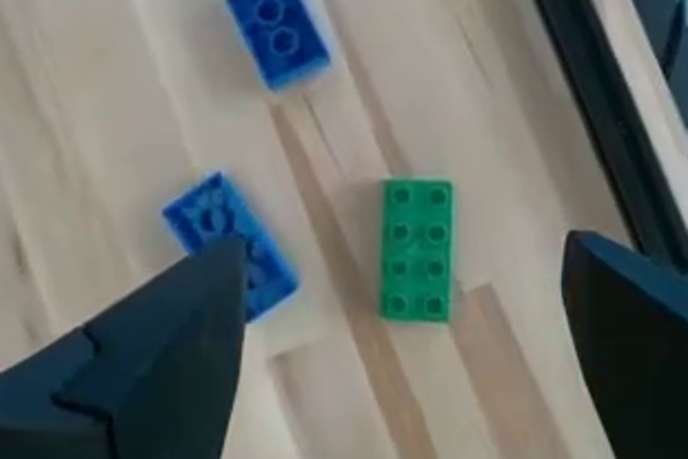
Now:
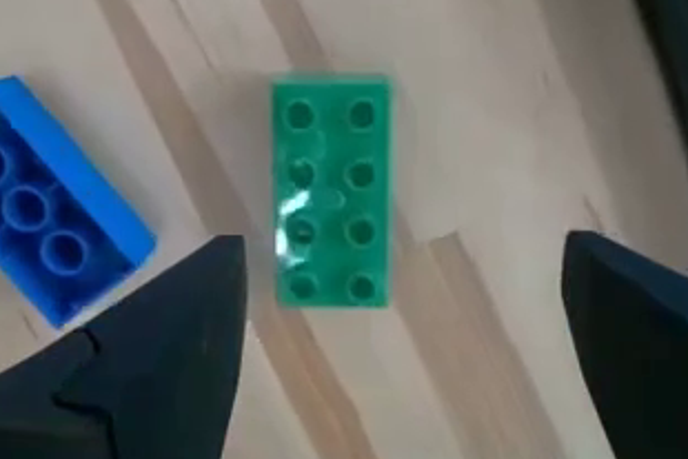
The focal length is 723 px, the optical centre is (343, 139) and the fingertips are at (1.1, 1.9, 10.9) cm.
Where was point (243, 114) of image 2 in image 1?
[361, 212]
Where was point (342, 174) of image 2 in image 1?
[424, 232]
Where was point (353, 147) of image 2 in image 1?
[432, 216]
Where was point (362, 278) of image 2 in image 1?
[435, 298]
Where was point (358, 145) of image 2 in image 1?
[434, 215]
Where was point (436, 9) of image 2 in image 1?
[477, 144]
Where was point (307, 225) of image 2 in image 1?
[401, 263]
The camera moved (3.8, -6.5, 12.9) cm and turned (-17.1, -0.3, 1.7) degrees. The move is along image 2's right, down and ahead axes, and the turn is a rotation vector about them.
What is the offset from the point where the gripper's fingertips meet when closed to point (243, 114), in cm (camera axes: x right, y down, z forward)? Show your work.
In image 1: (361, 212)
Lens distortion: small
Corrected for the turn = (361, 212) rotated by (17.1, 0.3, -1.7) degrees = (364, -7)
Parallax in x = 364 − 243 = 121 px
Pixels from centre = 364 − 343 = 21 px
Depth = (focal length × move right − pixels from centre × move ahead) / parallax = (723 × 3.8 − 21 × 12.9) / 121 = (2747.4 − 270.9) / 121 = 2476.5 / 121 = 20.5 cm
Right of the camera = (x − centre x) × depth / focal length = (243 − 343) × 20.5 / 723 = -2.8 cm
Down from the camera = (y − centre y) × depth / focal length = (114 − 139) × 20.5 / 723 = -0.7 cm
Offset = (right, down, depth) − fingertips = (-2.8, -0.7, 20.5) − (1.1, 1.9, 10.9) = (-3.9, -2.6, 9.6) cm
Is that point where the fingertips would close? no
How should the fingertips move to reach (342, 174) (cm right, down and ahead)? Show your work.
In image 1: (424, 232)
Lens distortion: small
Corrected for the turn = (424, 232) rotated by (17.1, 0.3, -1.7) degrees = (428, 12)
Parallax in y = 12 − 174 = -162 px
Pixels from centre = 12 − 139 = -127 px
Depth = (focal length × move down − pixels from centre × move ahead) / parallax = (723 × (-6.5) − (-127) × 12.9) / (-162) = (-4699.5 − (-1638.3)) / (-162) = -3061.2 / (-162) = 18.9 cm
Right of the camera = (x − centre x) × depth / focal length = (342 − 343) × 18.9 / 723 = 0.0 cm
Down from the camera = (y − centre y) × depth / focal length = (174 − 139) × 18.9 / 723 = 0.9 cm
Offset = (right, down, depth) − fingertips = (0.0, 0.9, 18.9) − (1.1, 1.9, 10.9) = (-1.1, -1.0, 8.0) cm
Is that point where the fingertips would close? no
